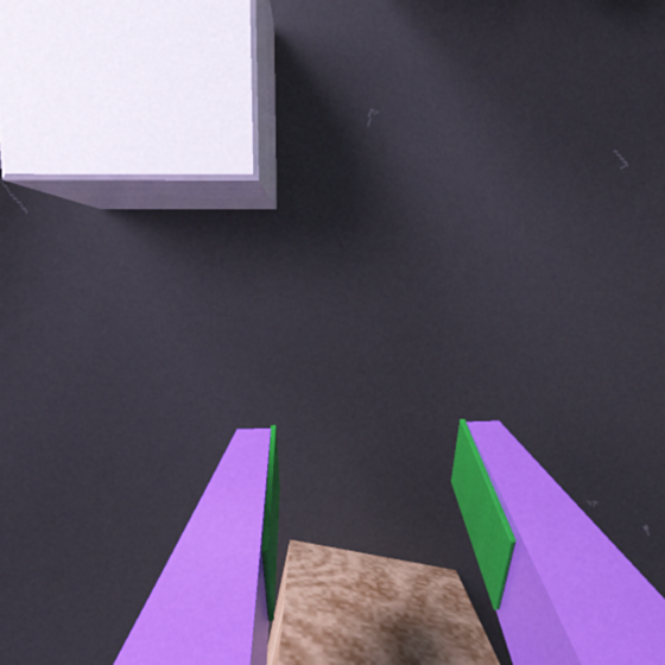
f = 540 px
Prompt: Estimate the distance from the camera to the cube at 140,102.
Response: approximately 9.2cm

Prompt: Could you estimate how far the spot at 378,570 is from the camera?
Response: approximately 14.0cm

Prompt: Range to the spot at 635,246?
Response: approximately 14.1cm

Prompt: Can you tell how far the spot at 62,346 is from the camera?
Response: approximately 13.9cm

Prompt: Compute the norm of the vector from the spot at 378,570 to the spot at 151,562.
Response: approximately 6.1cm

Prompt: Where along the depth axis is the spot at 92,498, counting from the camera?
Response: approximately 14.4cm

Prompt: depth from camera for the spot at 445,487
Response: approximately 14.6cm

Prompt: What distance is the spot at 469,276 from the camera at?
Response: approximately 14.0cm

